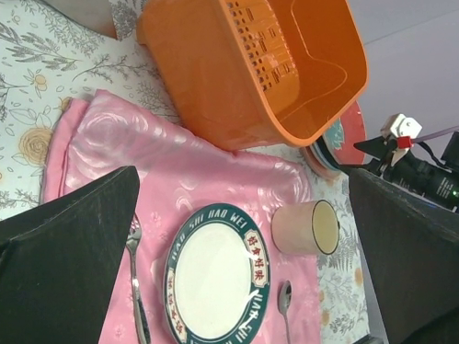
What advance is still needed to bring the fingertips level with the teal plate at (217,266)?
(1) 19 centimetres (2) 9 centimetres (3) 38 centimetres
(2)
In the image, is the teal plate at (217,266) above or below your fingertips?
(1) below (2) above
(1)
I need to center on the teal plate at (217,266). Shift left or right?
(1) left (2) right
(1)
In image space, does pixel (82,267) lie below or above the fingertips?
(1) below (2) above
(1)
